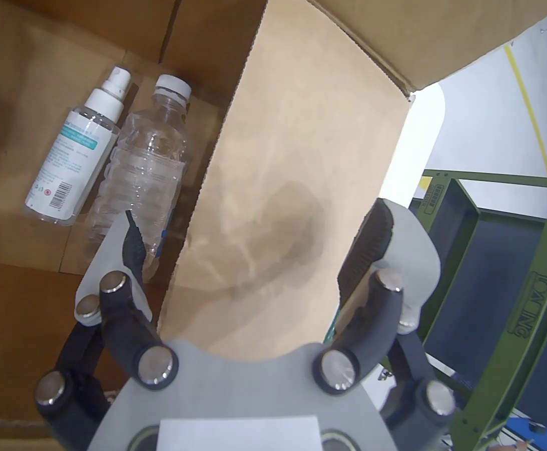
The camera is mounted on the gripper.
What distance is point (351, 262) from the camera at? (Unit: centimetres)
9.9
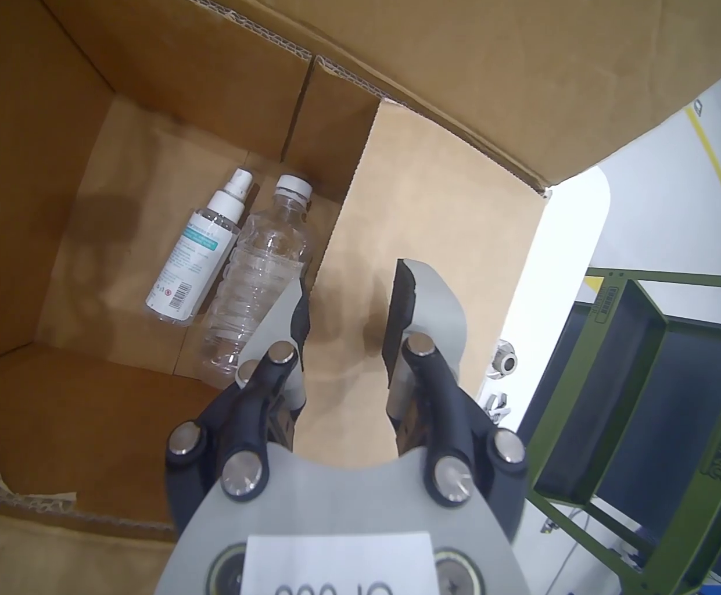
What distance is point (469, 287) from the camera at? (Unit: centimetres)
15.7
